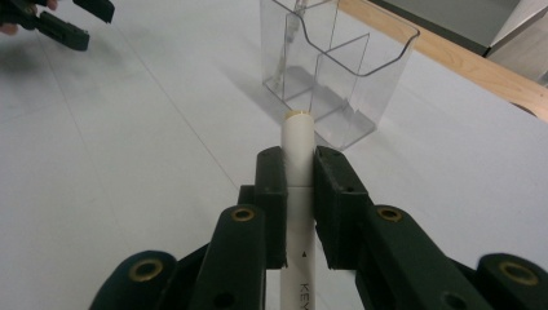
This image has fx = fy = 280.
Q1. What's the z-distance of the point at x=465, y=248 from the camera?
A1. 20.8 cm

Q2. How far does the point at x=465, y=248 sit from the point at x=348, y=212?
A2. 18.9 cm

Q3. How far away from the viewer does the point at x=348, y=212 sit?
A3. 7.6 cm

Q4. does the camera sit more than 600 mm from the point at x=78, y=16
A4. no

